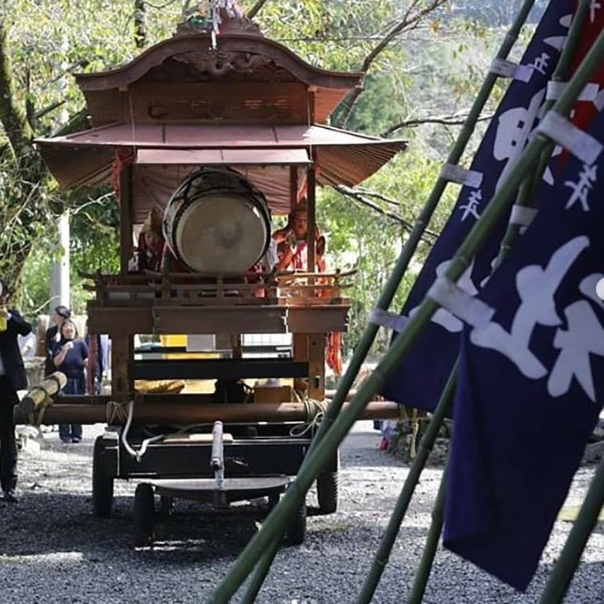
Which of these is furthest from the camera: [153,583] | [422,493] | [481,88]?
[422,493]

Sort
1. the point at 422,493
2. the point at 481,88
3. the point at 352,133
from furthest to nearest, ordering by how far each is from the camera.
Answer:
the point at 422,493, the point at 352,133, the point at 481,88

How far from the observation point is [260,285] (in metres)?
14.0

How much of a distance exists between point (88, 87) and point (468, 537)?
945cm

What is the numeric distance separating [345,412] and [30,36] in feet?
53.5

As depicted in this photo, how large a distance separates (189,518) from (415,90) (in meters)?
29.7

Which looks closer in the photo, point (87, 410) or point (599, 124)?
point (599, 124)

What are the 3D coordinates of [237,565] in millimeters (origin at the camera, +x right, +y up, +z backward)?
(-153, -630, -5476)

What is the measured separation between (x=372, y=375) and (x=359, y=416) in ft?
0.52

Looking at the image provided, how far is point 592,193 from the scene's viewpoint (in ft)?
17.9

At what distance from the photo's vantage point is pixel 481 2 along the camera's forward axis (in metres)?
25.4

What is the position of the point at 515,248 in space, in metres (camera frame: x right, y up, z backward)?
(0.50, 0.13, -5.39)

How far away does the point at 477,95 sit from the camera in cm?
709

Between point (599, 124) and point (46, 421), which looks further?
point (46, 421)

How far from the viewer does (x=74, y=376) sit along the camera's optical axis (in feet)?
82.9

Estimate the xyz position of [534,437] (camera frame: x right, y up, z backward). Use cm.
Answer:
(53, -31, -520)

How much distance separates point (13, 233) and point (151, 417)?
22.6 feet

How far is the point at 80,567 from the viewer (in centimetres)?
1300

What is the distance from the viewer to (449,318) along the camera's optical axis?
6.61 meters

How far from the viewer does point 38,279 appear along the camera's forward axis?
5171cm

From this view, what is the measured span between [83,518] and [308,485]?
1087cm

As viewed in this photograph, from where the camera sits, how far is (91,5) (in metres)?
21.5

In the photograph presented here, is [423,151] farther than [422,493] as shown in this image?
Yes
